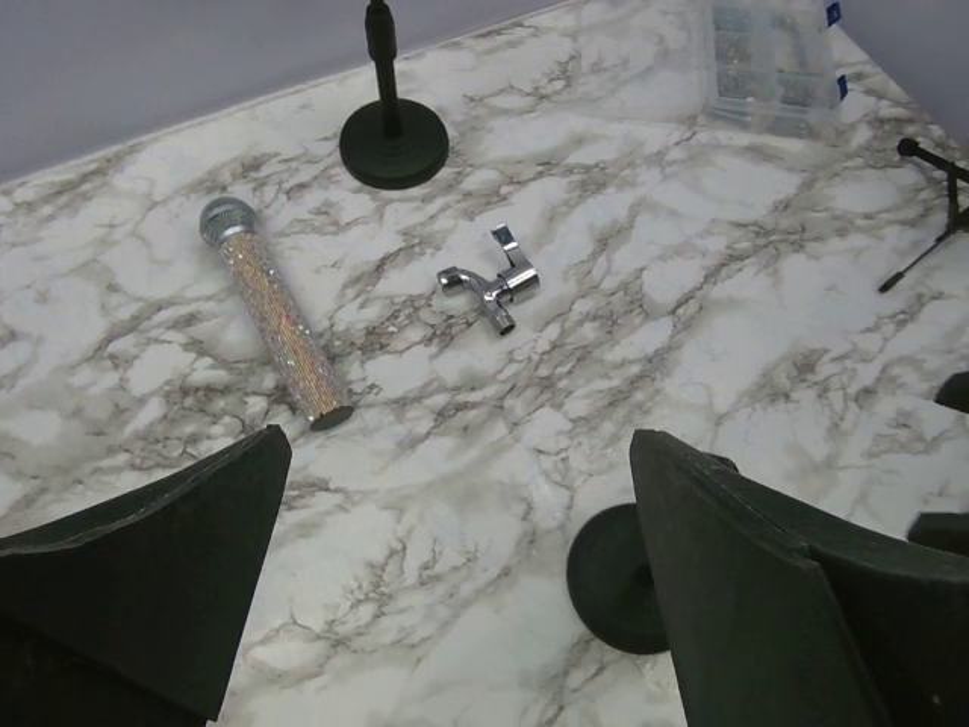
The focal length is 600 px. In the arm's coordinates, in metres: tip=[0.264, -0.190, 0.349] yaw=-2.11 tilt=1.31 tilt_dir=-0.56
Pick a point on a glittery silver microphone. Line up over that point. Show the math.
Glittery silver microphone: pixel (227, 226)
Spot straight below the gripper: (452, 578)
Gap right in the image ~ -0.202 m
Gap up in the image ~ 0.283 m
Image right, in the arm's axes = (cos(yaw), sin(yaw)) = (cos(-2.11), sin(-2.11)) = (-0.513, -0.858)
Image up, in the arm's axes = (-sin(yaw), cos(yaw)) = (0.858, -0.513)
Move = gap right * image right + gap up * image up = -0.202 * (-0.513, -0.858) + 0.283 * (0.858, -0.513) = (0.346, 0.028) m
Target = tip + move = (0.264, -0.190) + (0.346, 0.028) = (0.610, -0.162) m
Distance to move = sqrt(0.346**2 + 0.028**2) = 0.347 m
Lined up before the move (within 0.02 m)? 0.347 >= 0.02, so no
